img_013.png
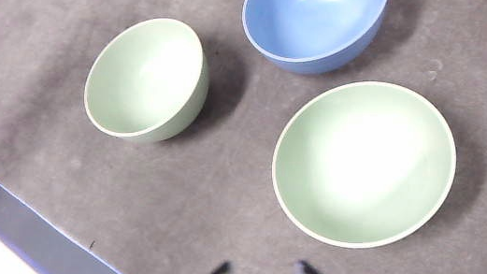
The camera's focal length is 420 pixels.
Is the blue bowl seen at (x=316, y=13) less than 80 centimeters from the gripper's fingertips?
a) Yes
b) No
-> a)
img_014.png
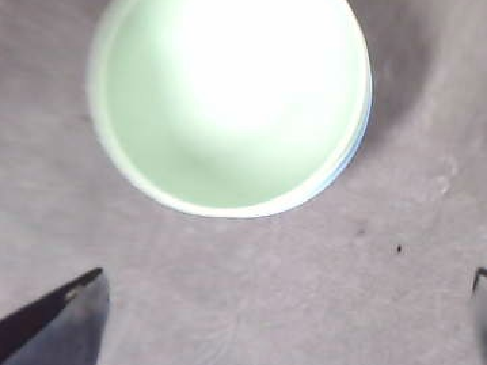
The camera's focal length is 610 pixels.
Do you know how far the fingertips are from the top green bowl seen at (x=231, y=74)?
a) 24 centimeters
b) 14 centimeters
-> a)
